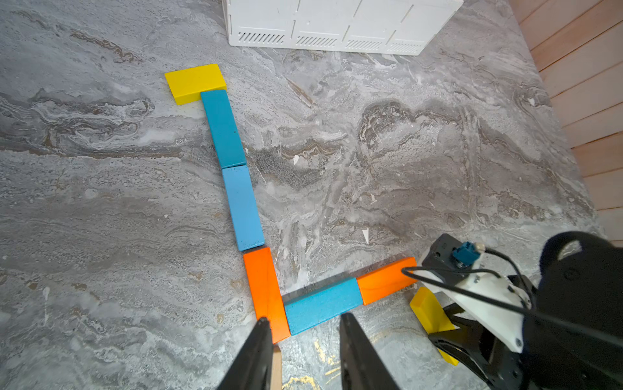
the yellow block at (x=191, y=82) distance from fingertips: 26.6 centimeters.
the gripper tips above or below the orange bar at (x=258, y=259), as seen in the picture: Below.
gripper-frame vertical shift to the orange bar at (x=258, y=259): 6.9 centimeters down.
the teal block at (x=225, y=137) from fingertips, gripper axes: 9.0 centimeters to the left, 3.5 centimeters up, 18.7 centimeters forward.
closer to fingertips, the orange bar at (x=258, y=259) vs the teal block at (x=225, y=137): The orange bar.
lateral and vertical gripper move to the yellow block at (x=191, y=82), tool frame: 13.0 centimeters to the left, 8.8 centimeters up.
